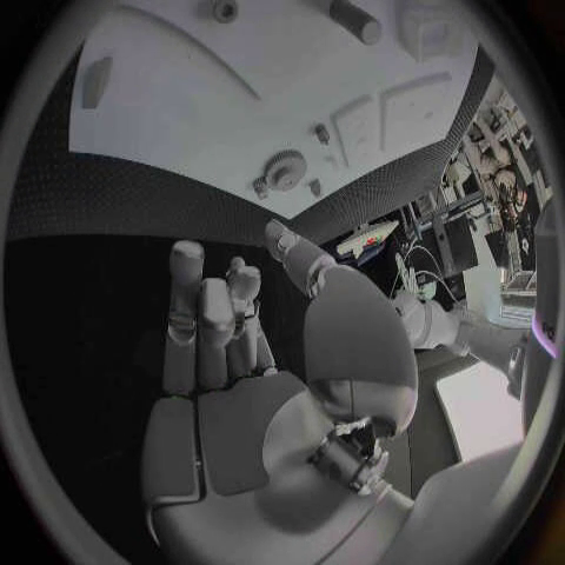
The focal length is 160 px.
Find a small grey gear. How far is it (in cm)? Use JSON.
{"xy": [285, 170], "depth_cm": 18.7}
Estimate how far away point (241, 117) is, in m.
0.116
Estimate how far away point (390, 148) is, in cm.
19.3
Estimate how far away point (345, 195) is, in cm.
34.1
